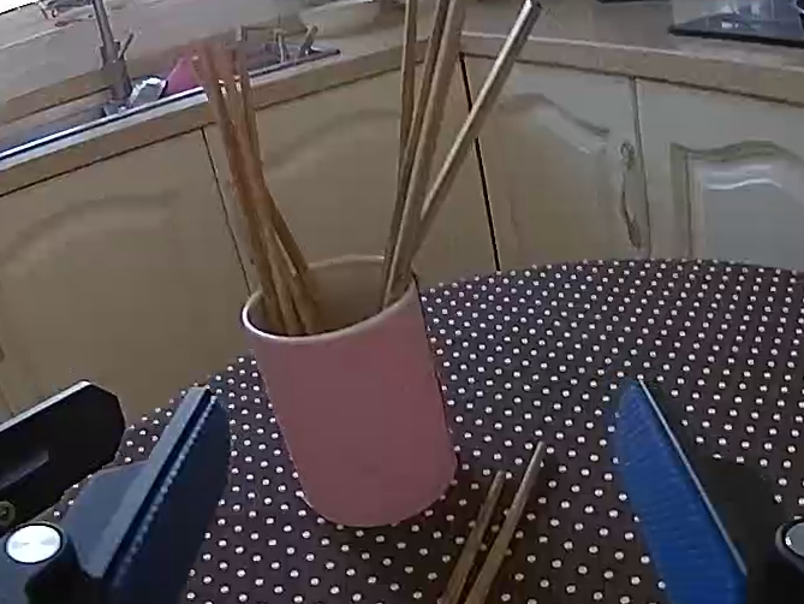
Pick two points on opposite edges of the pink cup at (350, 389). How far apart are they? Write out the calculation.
Actual size: about 13.2 cm
Edges: (319, 264), (384, 524)
Apparent size = sqrt((384 - 319)^2 + (524 - 264)^2) = 268 px
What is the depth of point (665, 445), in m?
0.096
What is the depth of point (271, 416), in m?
0.436
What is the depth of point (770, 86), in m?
0.656
